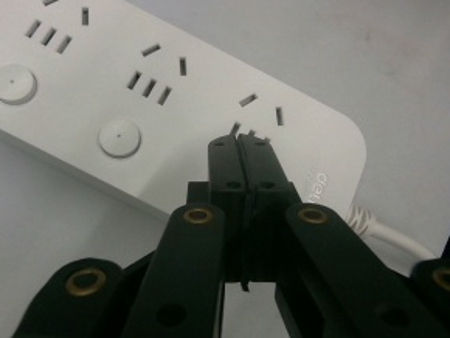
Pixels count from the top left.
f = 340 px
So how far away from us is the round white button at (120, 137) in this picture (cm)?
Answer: The camera is 12.0 centimeters from the round white button at (120, 137).
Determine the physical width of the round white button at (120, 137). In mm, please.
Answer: 14 millimeters, roughly.
